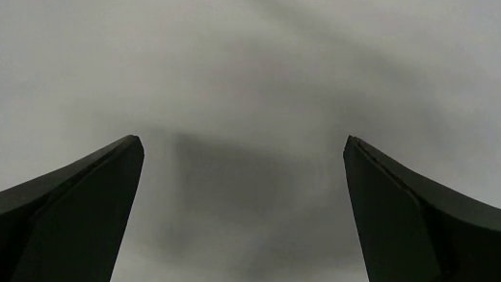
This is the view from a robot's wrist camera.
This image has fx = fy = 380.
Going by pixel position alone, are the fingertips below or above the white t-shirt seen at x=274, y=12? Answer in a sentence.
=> In the photo, the fingertips are below the white t-shirt seen at x=274, y=12.
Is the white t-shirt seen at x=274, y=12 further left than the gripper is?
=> no
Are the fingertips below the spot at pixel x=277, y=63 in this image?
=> Yes.
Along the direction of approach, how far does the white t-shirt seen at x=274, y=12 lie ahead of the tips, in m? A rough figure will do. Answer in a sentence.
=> Counting only the direction the gripper points, the white t-shirt seen at x=274, y=12 is ahead of the jaw tips by 0.06 meters.
